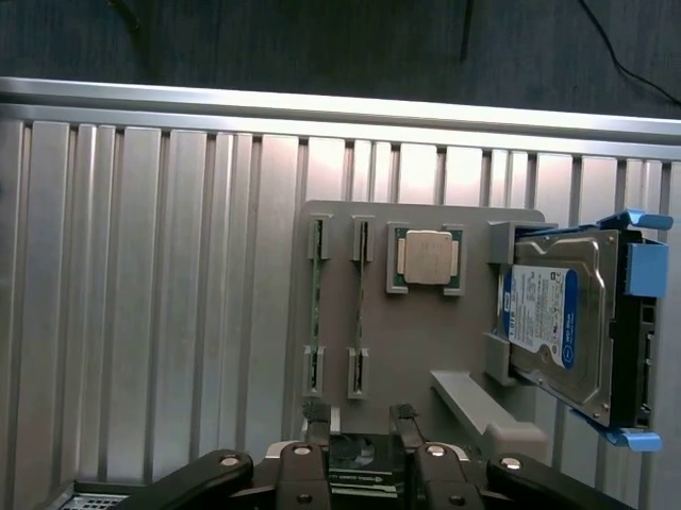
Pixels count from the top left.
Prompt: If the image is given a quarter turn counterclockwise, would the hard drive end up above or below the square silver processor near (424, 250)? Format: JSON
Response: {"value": "above"}

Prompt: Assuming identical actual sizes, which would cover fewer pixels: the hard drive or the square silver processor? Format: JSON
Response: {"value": "the square silver processor"}

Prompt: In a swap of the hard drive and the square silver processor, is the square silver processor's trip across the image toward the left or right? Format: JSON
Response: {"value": "right"}

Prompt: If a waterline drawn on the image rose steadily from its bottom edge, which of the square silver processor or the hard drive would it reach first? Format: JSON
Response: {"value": "the hard drive"}

